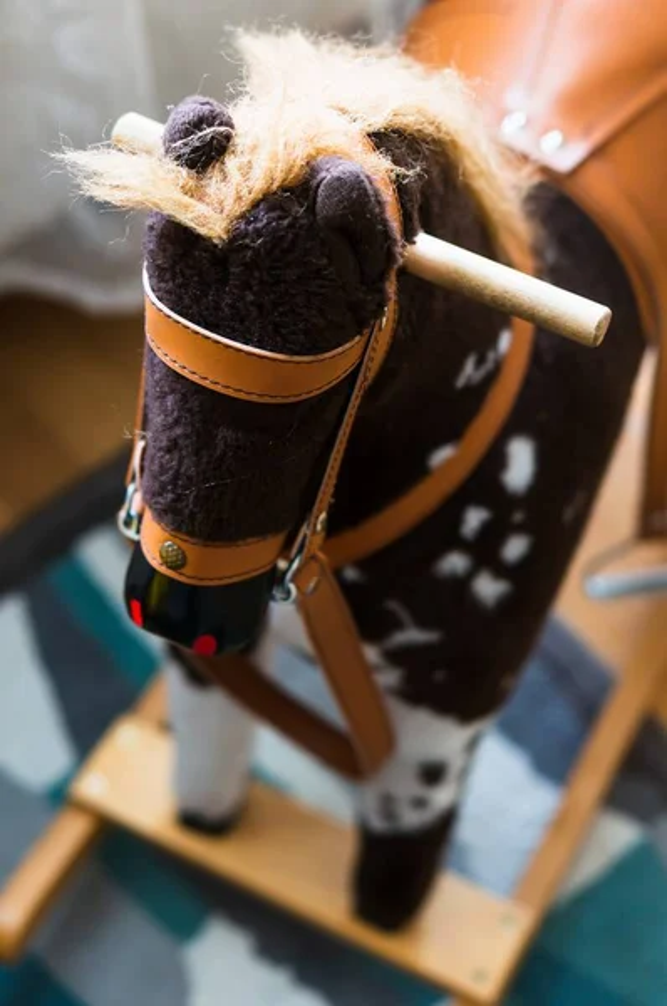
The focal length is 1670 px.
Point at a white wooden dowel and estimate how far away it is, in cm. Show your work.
Location: (453, 267)
Edge pixels: (114, 126), (604, 331)
Size in the image = sqrt((604 - 114)**2 + (331 - 126)**2) = 531 px
Real size ~ 25.0 cm
Distance from the camera = focal length * real size / size in the image = 1670 * 25.0 / 531 = 78.6 cm
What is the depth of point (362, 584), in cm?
98.4
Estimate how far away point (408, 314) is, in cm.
86.7
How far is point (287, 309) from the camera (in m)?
0.779
